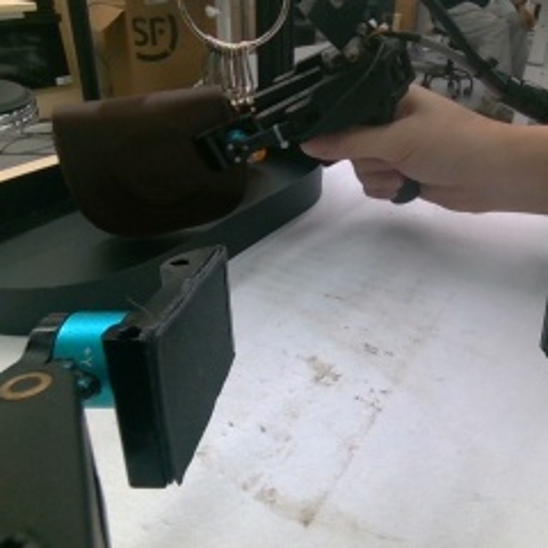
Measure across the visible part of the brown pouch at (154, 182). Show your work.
Physical size ~ 8.2 cm
Edges: (140, 97), (162, 230)
Size in the image = sqrt((162 - 140)**2 + (230 - 97)**2) = 135 px
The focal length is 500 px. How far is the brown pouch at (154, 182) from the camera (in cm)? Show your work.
Distance = focal length * physical size / size in the image = 500 * 8.2 / 135 = 30.4 cm
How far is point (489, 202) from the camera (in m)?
0.335
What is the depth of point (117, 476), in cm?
19.2
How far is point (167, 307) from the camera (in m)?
0.080
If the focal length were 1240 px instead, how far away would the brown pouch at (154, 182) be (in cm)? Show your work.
Distance = focal length * physical size / size in the image = 1240 * 8.2 / 135 = 75.3 cm
